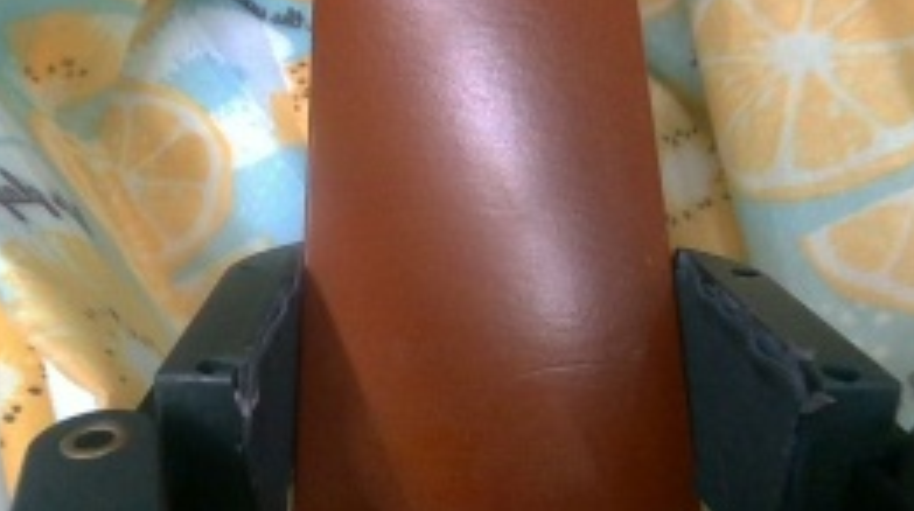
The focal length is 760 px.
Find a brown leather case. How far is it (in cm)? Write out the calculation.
Pixel: (478, 204)
Edges: (309, 273), (670, 273)
Span in pixels = 670 - 309 = 361 px
Actual span ~ 4.4 cm
Depth = focal length * actual span / span in pixels = 760 * 4.4 / 361 = 9.3 cm
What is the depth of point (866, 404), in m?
0.066
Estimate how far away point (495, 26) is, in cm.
10.1
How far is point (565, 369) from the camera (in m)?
0.088
